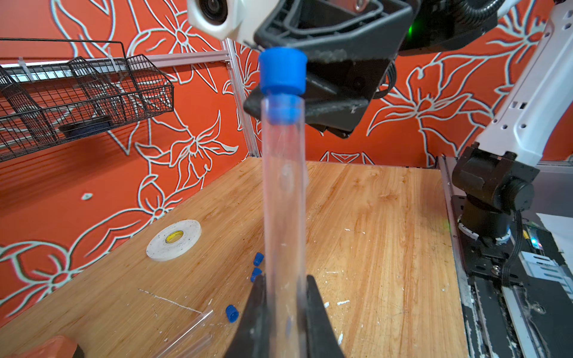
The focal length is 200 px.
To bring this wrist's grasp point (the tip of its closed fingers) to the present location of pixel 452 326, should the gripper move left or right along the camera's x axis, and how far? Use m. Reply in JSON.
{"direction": "right", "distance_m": 0.206}

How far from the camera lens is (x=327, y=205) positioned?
512 millimetres

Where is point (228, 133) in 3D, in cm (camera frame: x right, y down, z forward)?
(-26.5, -15.9, 86.1)

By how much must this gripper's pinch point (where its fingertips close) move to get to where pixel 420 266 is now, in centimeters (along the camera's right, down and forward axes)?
(21.5, 9.4, 23.6)

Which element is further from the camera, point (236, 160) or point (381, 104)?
point (236, 160)

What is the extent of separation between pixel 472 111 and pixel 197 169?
883 millimetres

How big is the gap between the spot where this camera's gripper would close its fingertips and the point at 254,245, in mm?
366

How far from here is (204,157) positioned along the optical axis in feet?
2.519

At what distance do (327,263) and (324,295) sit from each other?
57mm

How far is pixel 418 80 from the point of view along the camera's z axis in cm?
57.7

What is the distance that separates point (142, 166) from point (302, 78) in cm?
68.1

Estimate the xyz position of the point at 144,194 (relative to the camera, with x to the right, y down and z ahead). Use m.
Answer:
(-0.435, 0.060, 0.599)

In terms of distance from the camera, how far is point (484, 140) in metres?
0.313

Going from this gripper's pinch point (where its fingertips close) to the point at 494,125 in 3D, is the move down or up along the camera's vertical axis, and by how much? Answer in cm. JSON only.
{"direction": "up", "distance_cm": 11.9}

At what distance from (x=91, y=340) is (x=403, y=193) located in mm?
661

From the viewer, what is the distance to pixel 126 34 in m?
0.526

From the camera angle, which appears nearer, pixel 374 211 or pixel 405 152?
pixel 374 211

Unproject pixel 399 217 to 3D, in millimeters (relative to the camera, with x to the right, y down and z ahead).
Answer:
(237, 89, 434)

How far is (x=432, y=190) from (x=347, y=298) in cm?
34.8

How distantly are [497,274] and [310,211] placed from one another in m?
0.333

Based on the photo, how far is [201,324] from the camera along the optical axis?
1.025 ft

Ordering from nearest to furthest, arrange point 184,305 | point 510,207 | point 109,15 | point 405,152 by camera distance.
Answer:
point 510,207 < point 184,305 < point 109,15 < point 405,152

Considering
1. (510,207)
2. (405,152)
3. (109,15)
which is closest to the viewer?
(510,207)

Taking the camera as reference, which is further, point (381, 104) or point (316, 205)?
point (381, 104)

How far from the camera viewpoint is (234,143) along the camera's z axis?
2.936 ft

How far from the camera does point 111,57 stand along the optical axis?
48.2 cm

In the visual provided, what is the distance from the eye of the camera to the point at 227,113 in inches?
33.38
